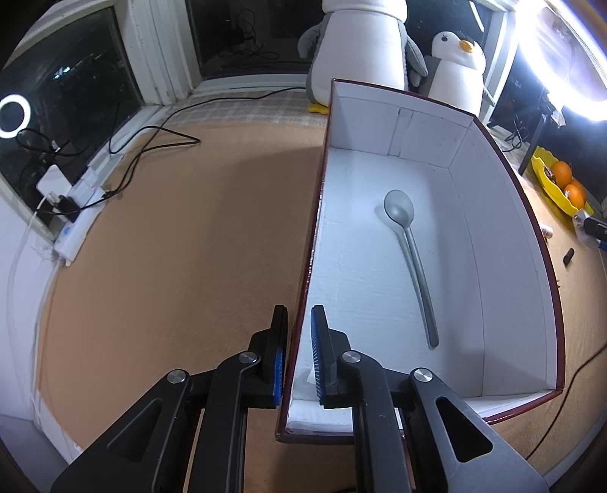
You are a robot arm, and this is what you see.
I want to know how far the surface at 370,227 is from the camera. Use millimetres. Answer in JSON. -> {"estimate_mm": 229}
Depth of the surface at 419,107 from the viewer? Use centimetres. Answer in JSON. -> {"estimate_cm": 21.2}
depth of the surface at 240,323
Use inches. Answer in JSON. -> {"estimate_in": 7.4}
